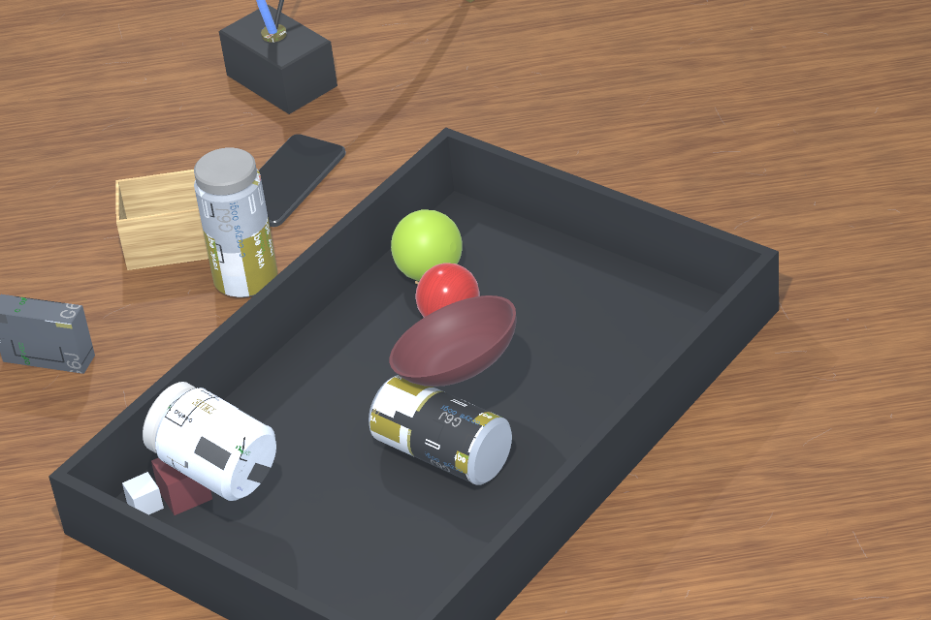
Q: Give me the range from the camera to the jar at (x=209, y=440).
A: ~2.21 m
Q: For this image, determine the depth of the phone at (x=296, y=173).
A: ~2.66 m
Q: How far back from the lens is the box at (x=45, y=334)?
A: ~2.43 m
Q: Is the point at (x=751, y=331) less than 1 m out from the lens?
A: No
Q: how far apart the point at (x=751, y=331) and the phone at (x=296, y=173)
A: ~0.55 m
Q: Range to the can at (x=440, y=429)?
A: ~2.26 m
